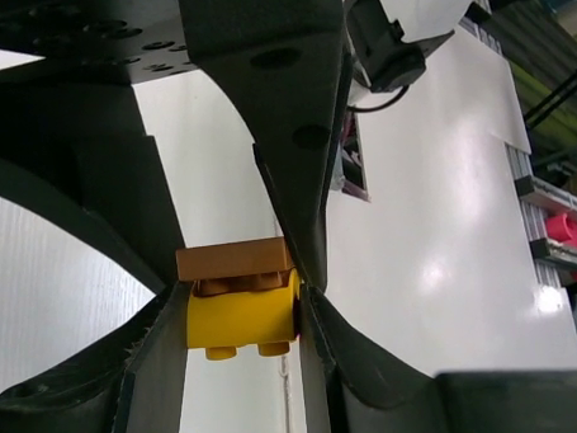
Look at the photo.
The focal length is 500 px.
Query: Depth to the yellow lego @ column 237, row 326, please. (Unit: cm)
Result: The yellow lego @ column 237, row 326 sits about 13.7cm away.
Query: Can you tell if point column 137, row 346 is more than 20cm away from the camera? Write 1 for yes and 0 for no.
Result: 0
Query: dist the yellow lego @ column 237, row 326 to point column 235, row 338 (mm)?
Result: Approximately 3mm.
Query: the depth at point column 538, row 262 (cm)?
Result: 79.5cm or so.
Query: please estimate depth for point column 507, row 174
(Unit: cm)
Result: Around 82.9cm.
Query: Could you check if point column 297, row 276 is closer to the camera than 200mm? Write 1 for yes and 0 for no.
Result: 1
